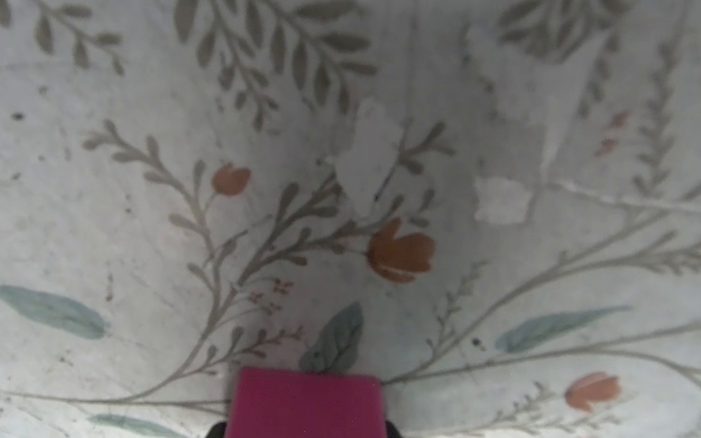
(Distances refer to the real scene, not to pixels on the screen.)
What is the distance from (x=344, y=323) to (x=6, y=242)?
0.068 metres

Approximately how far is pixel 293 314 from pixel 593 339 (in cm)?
6.1

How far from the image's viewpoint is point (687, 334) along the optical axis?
0.085 meters

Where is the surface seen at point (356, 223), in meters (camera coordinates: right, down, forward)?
(0.000, 0.001, 0.069)

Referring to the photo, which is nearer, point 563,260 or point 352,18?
point 352,18

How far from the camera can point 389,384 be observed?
90mm

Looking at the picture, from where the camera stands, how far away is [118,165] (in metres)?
0.061

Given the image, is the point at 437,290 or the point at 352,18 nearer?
the point at 352,18

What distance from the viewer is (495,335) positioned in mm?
83

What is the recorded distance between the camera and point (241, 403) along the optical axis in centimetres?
7.9

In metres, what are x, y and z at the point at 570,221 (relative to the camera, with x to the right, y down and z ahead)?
(0.037, 0.000, 0.071)

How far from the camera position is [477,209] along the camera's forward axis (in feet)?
0.226

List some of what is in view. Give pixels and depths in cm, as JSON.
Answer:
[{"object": "held pink brick", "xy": [305, 424], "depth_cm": 7.7}]

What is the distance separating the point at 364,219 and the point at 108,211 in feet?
0.151

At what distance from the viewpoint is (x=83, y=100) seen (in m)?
0.056

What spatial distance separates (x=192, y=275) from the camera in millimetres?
73

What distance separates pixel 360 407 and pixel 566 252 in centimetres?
4.9
